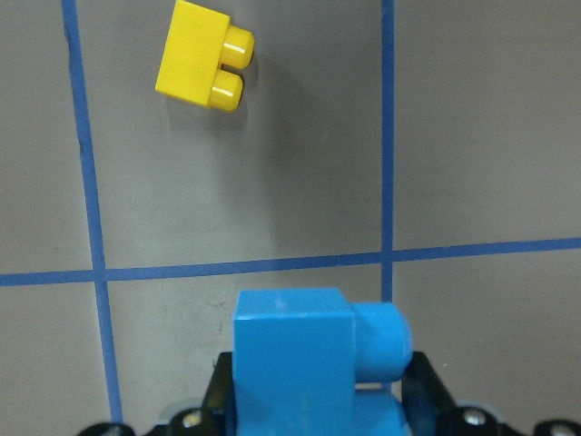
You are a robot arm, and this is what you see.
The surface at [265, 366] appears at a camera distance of 13 cm.
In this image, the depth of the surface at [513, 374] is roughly 39 cm.
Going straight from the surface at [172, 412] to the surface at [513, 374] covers 31 cm.
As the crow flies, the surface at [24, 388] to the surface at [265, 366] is 33 cm.
